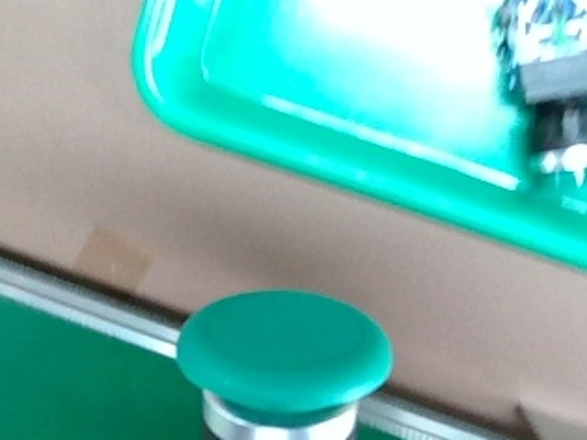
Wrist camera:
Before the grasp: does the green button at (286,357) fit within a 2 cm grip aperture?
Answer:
no
